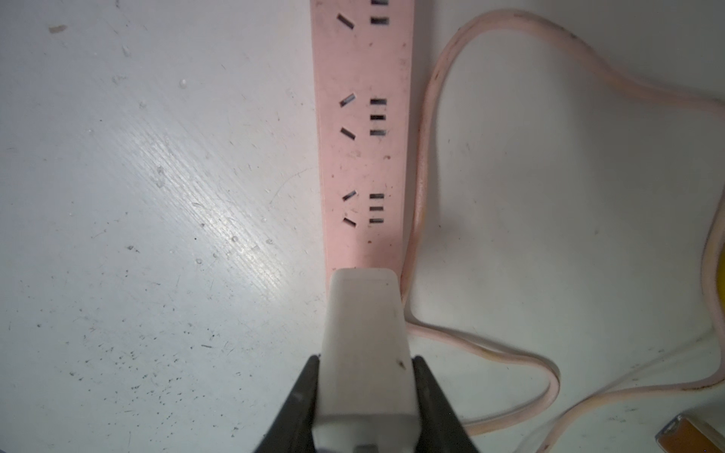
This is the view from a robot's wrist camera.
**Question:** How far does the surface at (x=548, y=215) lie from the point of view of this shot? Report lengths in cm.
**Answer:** 17.6 centimeters

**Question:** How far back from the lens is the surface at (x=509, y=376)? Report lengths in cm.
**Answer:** 22.6 centimeters

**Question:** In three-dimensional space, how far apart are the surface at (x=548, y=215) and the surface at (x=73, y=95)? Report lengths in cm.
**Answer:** 28.9 centimeters

